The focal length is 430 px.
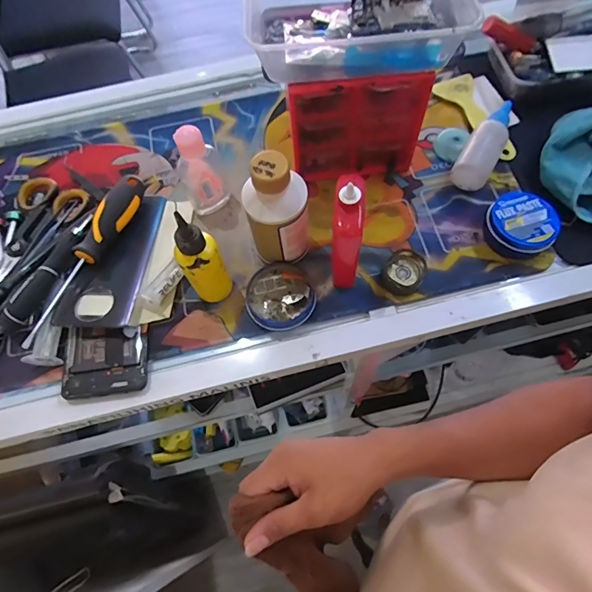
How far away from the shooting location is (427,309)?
40.0 cm

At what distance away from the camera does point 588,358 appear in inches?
43.61

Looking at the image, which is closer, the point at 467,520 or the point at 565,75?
the point at 467,520

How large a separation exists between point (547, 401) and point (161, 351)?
14.06 inches

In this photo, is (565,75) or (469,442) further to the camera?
(565,75)

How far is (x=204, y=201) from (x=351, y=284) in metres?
0.17

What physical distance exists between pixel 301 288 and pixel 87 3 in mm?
1592

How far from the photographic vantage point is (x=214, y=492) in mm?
1218

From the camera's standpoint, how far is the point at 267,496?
36.5 cm

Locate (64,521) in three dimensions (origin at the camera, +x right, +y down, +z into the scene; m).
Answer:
(-0.391, 0.380, 0.720)

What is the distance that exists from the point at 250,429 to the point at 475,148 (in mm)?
853

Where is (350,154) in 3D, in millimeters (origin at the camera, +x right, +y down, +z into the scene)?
(55, -143, 431)

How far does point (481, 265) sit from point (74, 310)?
15.07 inches

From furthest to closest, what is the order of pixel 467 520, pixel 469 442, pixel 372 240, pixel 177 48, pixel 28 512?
pixel 177 48, pixel 28 512, pixel 372 240, pixel 469 442, pixel 467 520

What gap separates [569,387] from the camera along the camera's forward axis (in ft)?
1.31

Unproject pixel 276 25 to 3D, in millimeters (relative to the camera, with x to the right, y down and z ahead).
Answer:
(-17, -233, 367)

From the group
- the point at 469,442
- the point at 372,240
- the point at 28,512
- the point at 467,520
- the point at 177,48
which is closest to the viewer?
the point at 467,520

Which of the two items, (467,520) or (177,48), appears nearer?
(467,520)

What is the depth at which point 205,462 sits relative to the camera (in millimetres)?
1059

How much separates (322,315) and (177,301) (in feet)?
0.46

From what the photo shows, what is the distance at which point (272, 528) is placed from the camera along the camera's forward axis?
35.5cm

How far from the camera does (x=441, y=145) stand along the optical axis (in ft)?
1.52

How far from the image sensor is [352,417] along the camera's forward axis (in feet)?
3.52
